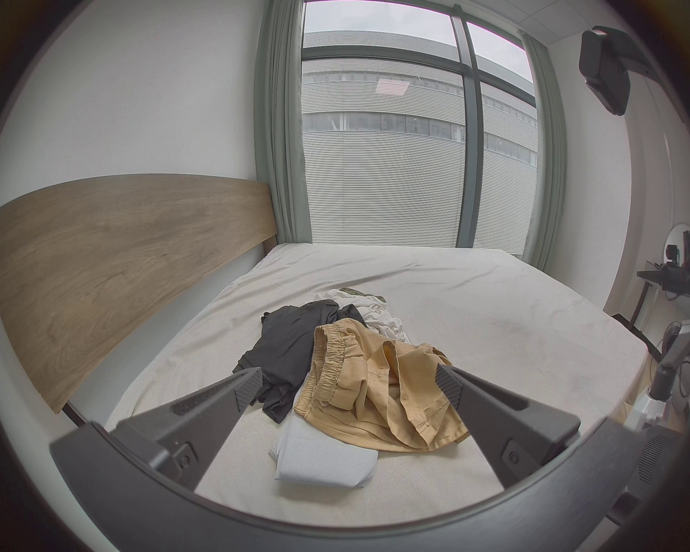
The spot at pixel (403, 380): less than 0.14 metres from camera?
No.

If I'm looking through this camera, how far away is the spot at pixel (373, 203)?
1.44 metres.

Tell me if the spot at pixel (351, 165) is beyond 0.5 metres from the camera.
Yes.

